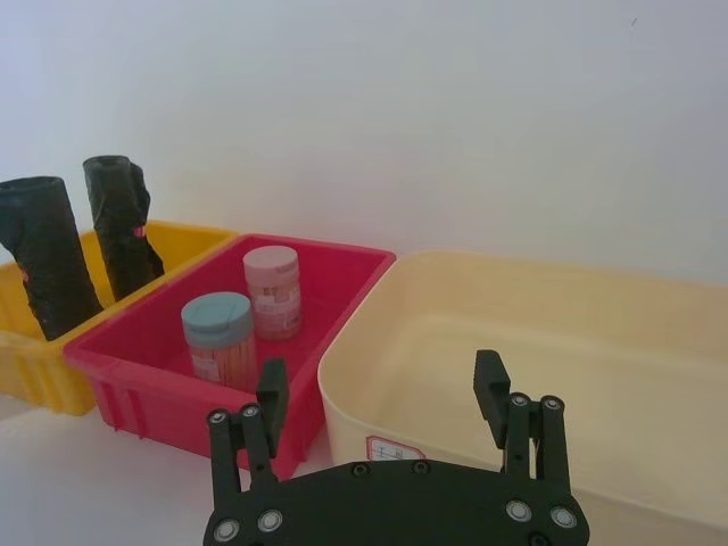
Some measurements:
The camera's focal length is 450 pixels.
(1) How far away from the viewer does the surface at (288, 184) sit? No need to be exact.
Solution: 54 centimeters.
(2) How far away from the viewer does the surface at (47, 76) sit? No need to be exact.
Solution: 59 centimeters.
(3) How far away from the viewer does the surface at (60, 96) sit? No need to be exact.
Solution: 60 centimeters.
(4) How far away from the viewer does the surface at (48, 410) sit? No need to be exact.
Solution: 35 centimeters.
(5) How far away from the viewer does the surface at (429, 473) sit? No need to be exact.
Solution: 11 centimeters.
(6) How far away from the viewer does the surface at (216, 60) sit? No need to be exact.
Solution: 50 centimeters.
